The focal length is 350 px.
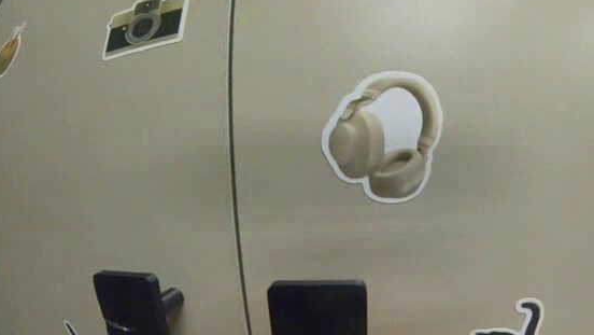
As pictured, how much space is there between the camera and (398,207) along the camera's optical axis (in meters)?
0.124

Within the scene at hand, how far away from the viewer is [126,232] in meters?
0.145

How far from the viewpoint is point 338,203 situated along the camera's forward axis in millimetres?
128

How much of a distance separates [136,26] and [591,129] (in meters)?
0.224

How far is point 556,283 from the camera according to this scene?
111 millimetres

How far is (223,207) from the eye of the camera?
0.446 ft

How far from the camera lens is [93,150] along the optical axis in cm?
15.1

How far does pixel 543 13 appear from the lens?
12.0 cm

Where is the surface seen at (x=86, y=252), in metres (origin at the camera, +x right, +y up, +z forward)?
(-0.110, -0.043, 0.149)

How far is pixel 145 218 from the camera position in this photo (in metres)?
0.143

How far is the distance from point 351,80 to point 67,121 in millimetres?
146

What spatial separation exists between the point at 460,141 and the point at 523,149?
2.9 centimetres

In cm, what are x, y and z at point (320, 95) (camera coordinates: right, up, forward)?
(0.9, 3.2, 13.2)

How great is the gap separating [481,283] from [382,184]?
0.204 ft

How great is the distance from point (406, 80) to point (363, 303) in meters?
0.095

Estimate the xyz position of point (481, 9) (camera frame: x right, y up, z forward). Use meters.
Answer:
(0.078, 0.086, 0.125)

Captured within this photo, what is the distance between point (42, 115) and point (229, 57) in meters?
0.123

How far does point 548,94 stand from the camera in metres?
0.119
